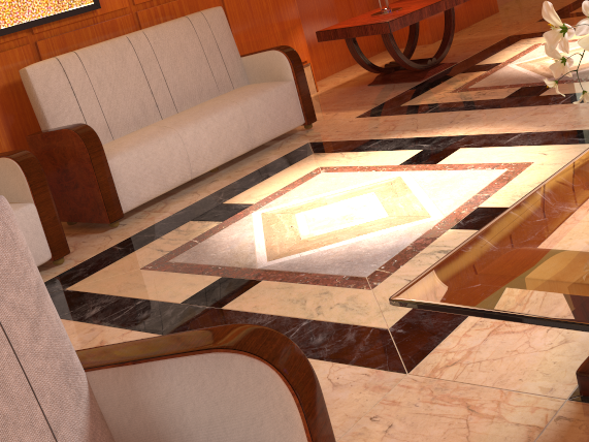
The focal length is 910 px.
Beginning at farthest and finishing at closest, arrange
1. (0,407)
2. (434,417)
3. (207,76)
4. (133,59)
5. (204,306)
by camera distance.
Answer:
(207,76) > (133,59) > (204,306) > (434,417) > (0,407)

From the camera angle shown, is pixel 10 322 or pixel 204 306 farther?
pixel 204 306

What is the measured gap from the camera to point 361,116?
20.2 ft

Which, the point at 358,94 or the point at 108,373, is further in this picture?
the point at 358,94

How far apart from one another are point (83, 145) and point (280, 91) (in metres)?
1.53

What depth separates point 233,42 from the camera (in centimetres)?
621

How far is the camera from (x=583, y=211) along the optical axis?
2.21 m

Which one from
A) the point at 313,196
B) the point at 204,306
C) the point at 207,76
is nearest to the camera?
the point at 204,306

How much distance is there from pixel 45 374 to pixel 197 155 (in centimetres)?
372

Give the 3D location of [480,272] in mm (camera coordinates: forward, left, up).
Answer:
(2036, -411, -112)

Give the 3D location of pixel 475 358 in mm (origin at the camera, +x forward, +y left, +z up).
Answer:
(2702, -526, -398)

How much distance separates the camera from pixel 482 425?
2377 mm

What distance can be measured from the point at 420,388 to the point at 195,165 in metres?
3.03

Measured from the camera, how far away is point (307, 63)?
731cm

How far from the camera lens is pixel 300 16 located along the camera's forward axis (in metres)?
7.75

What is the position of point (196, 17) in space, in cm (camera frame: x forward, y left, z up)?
(601, 66, 135)

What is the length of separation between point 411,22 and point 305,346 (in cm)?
400

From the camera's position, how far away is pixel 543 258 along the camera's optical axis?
2.02m

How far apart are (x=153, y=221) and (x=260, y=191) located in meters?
0.60

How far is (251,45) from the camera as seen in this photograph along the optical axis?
22.3 feet

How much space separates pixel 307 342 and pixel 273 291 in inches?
20.8

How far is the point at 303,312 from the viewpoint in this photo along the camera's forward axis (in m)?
3.33

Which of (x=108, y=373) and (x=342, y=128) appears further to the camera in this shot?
(x=342, y=128)
